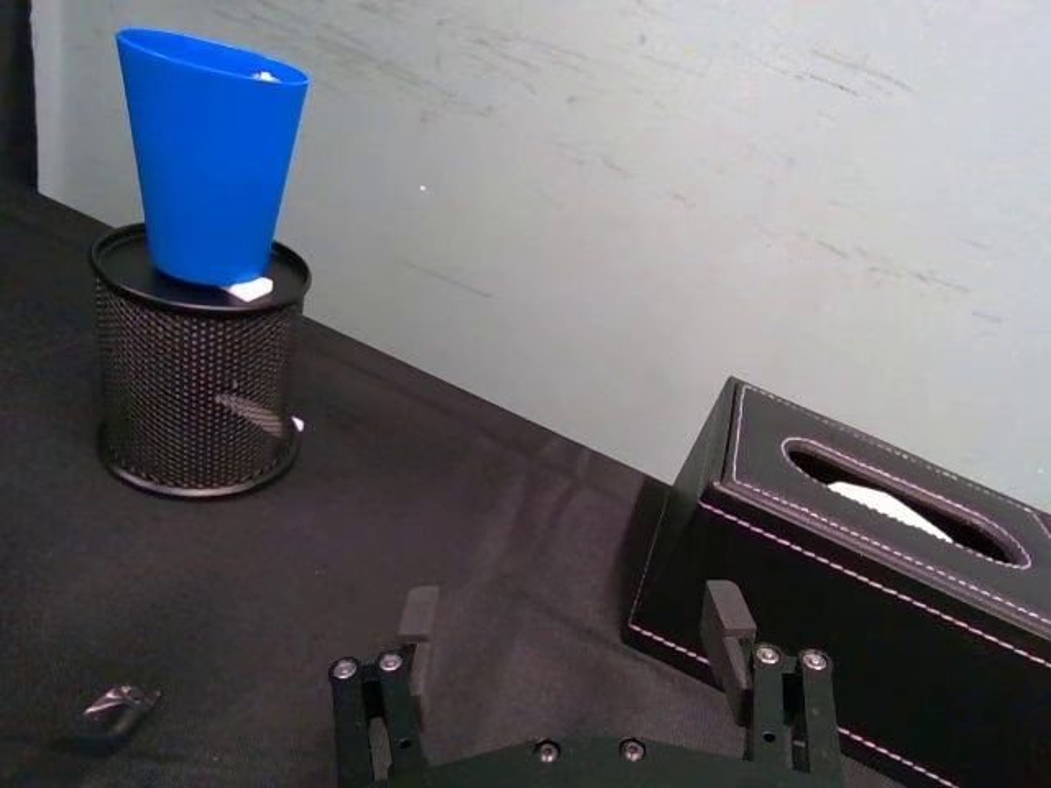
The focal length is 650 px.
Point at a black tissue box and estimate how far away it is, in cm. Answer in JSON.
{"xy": [854, 573], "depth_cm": 25.0}
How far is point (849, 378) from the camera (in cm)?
66.1
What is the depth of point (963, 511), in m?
0.313
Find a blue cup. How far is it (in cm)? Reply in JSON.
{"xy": [209, 158], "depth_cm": 22.2}
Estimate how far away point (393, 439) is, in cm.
37.3
